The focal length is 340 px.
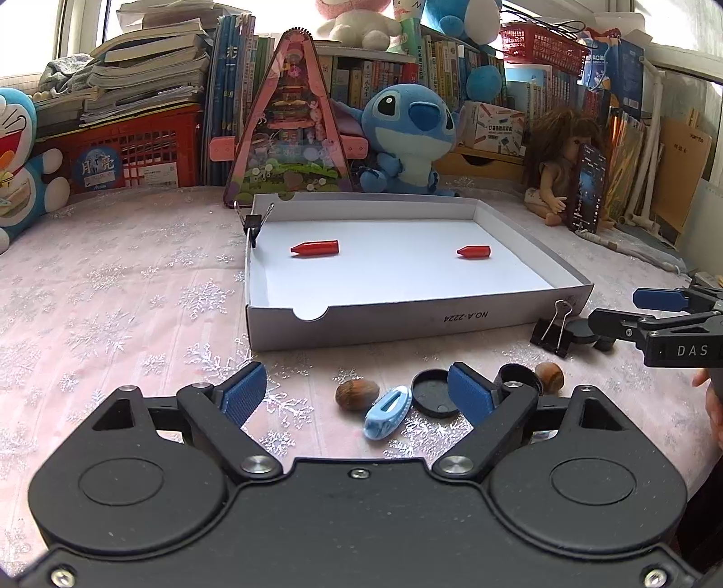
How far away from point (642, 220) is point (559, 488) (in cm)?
92.2

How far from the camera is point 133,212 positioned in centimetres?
37.6

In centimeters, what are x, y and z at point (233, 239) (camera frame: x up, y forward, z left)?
(4.7, 32.8, 13.0)

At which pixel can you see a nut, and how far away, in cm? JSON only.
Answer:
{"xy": [356, 395], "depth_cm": 16.8}

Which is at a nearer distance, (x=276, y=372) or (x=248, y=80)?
(x=276, y=372)

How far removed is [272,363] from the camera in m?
0.20

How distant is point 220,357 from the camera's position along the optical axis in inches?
7.60

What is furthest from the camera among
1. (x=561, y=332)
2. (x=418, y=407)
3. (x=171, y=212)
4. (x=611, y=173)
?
(x=611, y=173)

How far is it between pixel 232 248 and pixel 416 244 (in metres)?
0.19

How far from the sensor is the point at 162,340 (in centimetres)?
19.5

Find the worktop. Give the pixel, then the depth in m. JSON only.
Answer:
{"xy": [113, 290], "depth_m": 0.233}

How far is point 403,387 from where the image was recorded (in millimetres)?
181

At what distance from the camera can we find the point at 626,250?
44.7 cm

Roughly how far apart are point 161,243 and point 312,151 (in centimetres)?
23.2

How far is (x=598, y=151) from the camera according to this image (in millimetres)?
478

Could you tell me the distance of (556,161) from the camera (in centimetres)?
52.9

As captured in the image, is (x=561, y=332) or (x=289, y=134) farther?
(x=289, y=134)

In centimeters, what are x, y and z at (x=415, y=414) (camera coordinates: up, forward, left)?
(-7.1, 17.5, -3.0)

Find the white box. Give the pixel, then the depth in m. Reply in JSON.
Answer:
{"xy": [520, 317], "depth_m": 0.250}

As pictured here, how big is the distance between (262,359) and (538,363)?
0.19m
